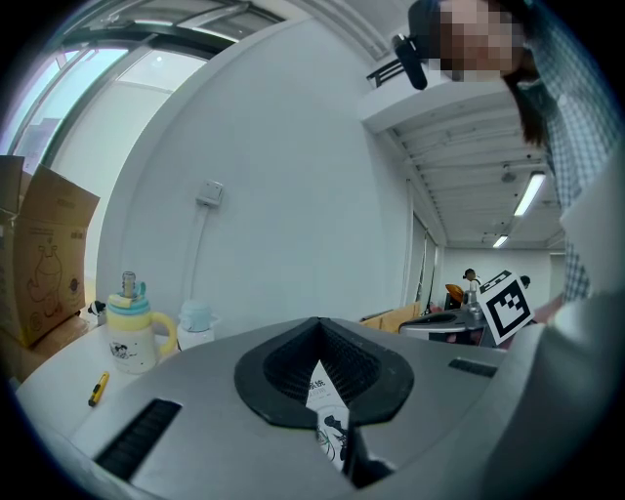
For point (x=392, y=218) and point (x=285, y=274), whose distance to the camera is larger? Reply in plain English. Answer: From the camera's viewpoint, the farther of point (x=392, y=218) and point (x=285, y=274) is point (x=392, y=218).
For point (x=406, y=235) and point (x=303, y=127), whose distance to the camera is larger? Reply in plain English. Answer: From the camera's viewpoint, the farther of point (x=406, y=235) and point (x=303, y=127) is point (x=406, y=235).
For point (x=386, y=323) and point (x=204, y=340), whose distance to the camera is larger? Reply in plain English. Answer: From the camera's viewpoint, the farther of point (x=386, y=323) and point (x=204, y=340) is point (x=386, y=323).
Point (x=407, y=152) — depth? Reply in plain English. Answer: Measured from the camera, point (x=407, y=152) is 148 cm away.
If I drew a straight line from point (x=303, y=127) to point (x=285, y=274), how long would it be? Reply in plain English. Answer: Straight-line distance, point (x=303, y=127) to point (x=285, y=274): 81 cm.
